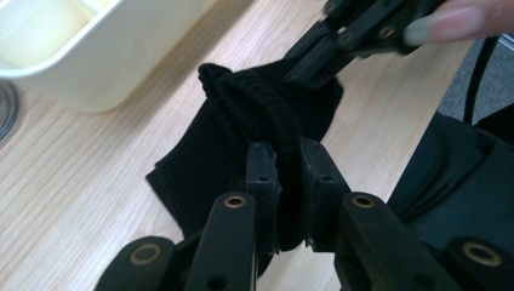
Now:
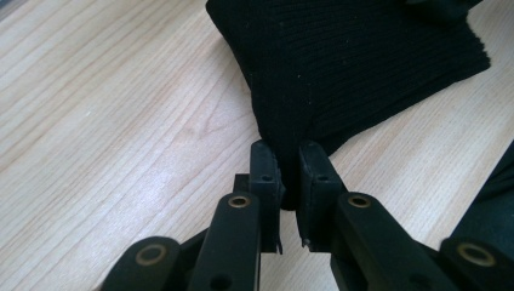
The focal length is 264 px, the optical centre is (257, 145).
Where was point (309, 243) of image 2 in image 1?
on the gripper
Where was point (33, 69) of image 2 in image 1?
[13, 202]
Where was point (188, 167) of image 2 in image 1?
hidden
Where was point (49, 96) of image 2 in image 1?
[29, 221]
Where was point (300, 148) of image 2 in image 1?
on the gripper
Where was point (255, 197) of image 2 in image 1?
on the gripper
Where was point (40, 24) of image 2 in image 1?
[15, 164]
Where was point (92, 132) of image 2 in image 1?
[67, 245]
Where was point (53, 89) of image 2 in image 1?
[32, 215]
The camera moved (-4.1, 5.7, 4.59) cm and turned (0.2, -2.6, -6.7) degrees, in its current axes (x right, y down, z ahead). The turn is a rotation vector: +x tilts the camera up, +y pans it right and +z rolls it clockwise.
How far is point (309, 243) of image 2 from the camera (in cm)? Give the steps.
In image 1: it moves with the camera, so can't triangulate
Depth by eye ≈ 7.9 cm
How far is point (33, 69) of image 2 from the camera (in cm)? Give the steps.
In image 1: (13, 202)
Lens distortion: small
Without the rotation = (13, 202) rotated by (-0.2, 2.6, 6.7) degrees = (29, 174)
Shift in y = 174 - 69 = 105 px
Pixels from centre = 174 - 145 = 29 px
Depth = (focal length · move down - pixels from centre · move ahead) / shift = (264 · 5.7 - 29 · 4.59) / 105 = (1504.8 - 133.11) / 105 = 1371.69 / 105 = 13.1 cm
